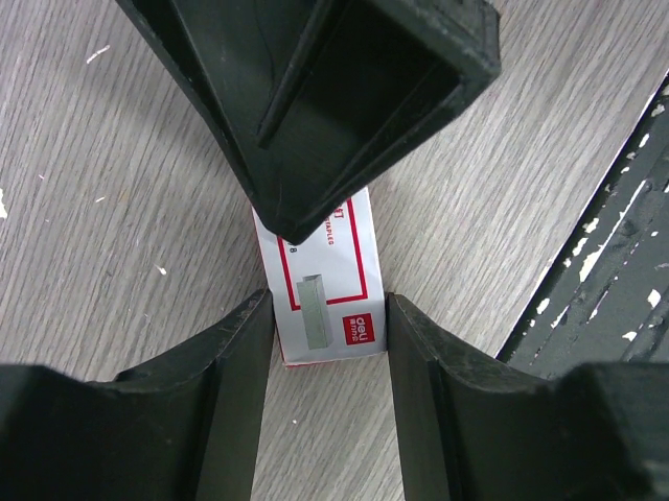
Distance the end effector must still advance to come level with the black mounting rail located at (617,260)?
1.1 cm
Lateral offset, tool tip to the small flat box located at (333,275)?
Right 0.2 cm
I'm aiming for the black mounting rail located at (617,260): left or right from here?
Right
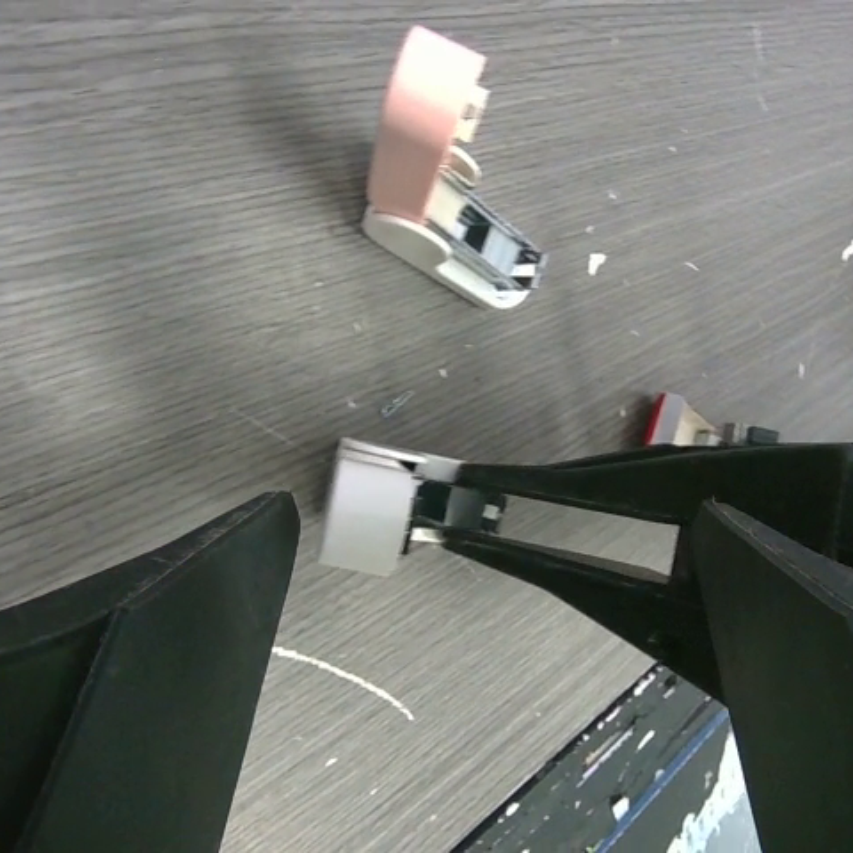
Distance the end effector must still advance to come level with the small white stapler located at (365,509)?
2.3 cm
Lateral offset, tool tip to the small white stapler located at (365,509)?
Left 3.6 cm
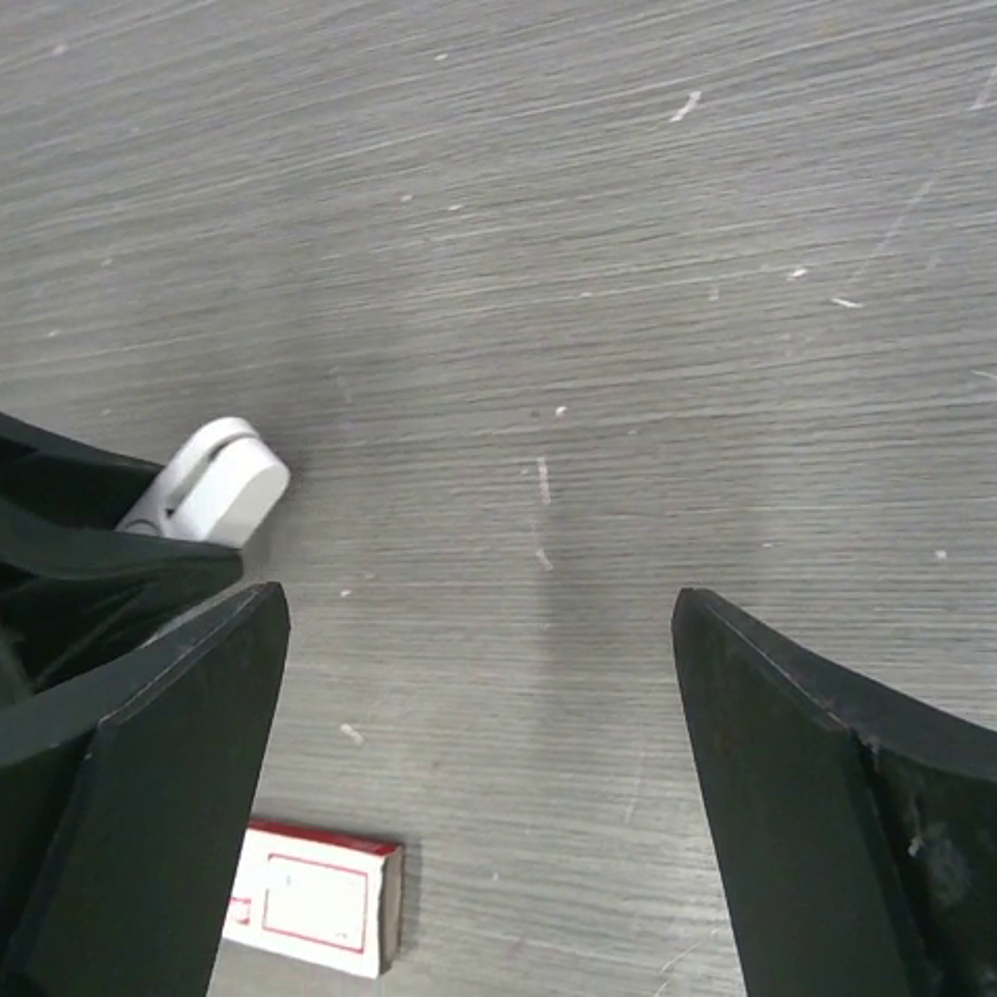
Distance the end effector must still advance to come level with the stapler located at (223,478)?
10.2 cm
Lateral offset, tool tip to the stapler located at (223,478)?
Left 8.8 cm
